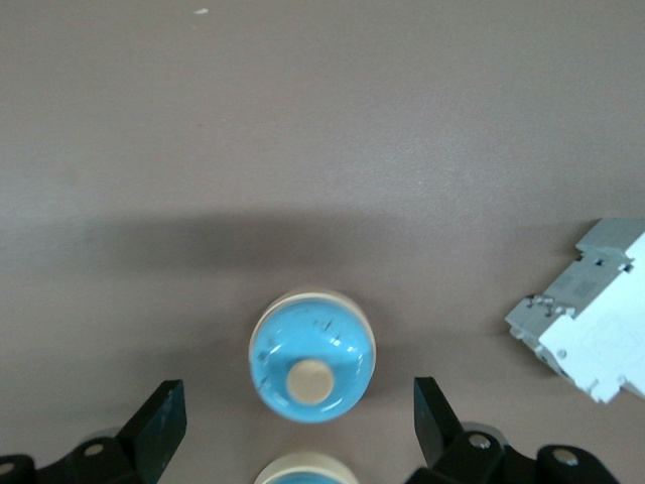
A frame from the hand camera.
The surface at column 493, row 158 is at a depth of 20 cm.
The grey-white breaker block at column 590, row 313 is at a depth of 17 cm.
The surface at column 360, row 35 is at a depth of 19 cm.
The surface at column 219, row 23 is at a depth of 19 cm.
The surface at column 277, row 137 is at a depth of 20 cm.
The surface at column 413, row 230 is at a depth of 20 cm.
